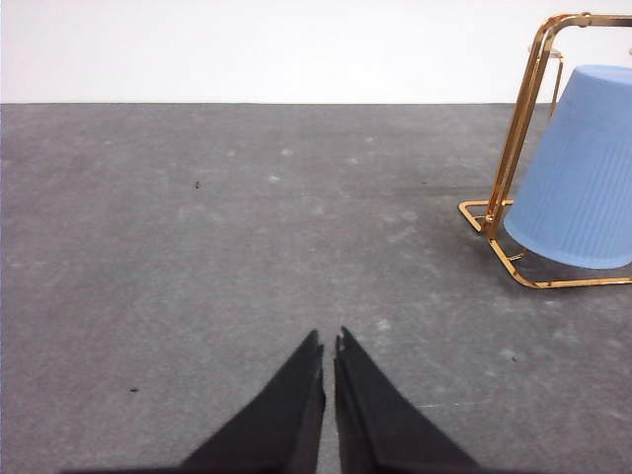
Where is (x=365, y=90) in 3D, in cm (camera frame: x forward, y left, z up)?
(70.1, -5.8, 22.8)

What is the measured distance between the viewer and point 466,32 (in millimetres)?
667

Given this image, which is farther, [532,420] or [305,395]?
[532,420]

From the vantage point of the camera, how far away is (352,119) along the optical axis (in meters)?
0.644

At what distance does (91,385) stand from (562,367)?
0.270 metres

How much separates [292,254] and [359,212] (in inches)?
3.60

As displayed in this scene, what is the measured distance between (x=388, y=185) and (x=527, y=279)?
0.179 meters

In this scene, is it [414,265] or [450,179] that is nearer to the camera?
[414,265]

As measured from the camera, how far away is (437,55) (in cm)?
68.3

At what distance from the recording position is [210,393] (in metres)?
0.244

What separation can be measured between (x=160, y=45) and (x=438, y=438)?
2.252 ft

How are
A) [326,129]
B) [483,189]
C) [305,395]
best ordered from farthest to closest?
1. [326,129]
2. [483,189]
3. [305,395]

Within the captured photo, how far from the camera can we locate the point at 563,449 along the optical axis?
22.4 centimetres

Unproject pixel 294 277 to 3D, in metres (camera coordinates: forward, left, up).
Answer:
(0.333, 0.025, -0.031)

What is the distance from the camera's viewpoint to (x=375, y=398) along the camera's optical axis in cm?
8.8

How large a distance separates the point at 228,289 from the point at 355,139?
32.3 centimetres

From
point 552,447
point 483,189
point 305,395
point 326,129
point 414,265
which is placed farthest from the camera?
point 326,129

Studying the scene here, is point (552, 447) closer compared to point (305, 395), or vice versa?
point (305, 395)

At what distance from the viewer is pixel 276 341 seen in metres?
0.278

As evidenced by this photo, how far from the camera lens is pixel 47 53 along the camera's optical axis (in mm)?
628

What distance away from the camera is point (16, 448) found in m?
0.213

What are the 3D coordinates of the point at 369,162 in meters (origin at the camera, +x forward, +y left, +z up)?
(0.519, -0.047, 0.086)

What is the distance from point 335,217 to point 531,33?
493 mm
